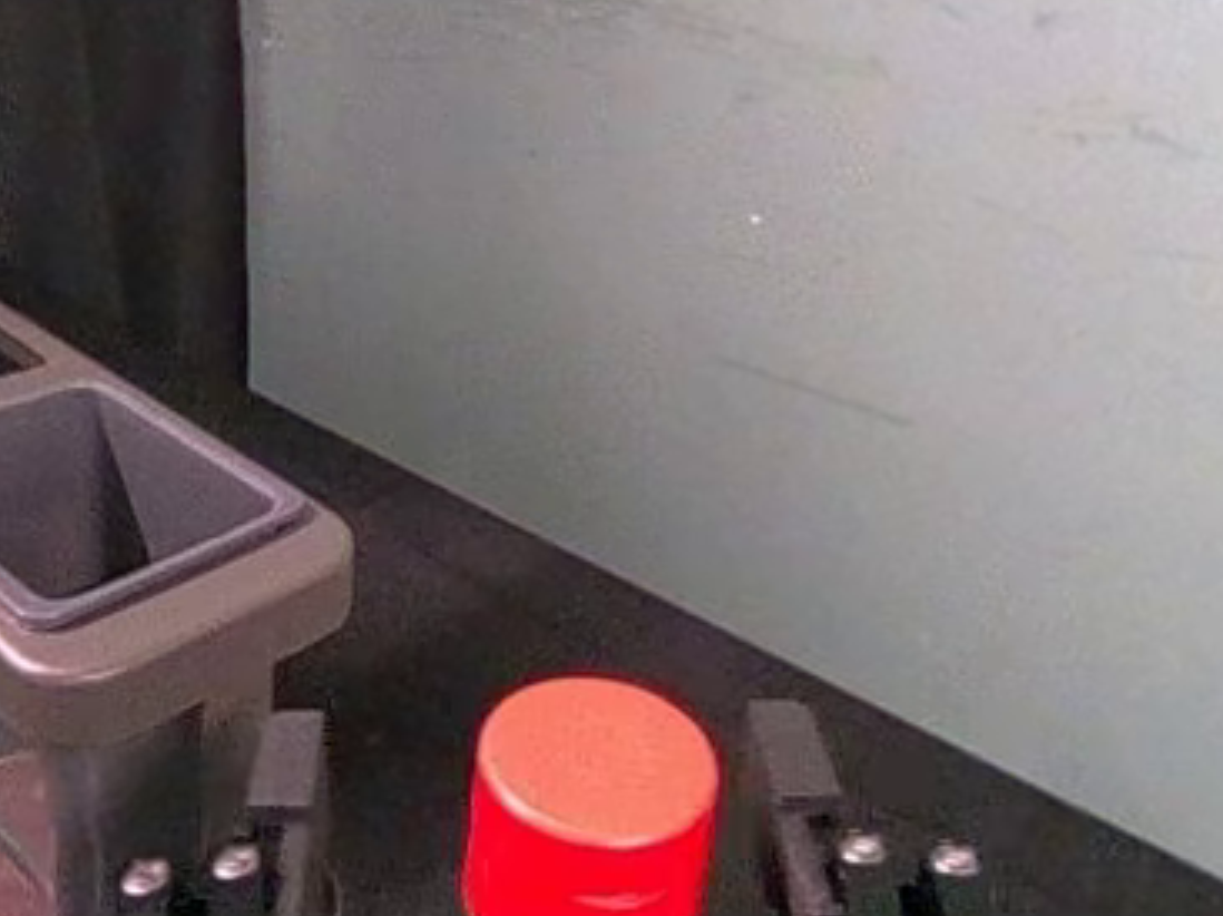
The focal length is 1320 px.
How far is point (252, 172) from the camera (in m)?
1.008
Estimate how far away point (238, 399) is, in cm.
60.6
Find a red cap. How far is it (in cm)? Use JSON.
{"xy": [589, 827], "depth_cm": 14.6}
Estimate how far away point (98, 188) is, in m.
0.983
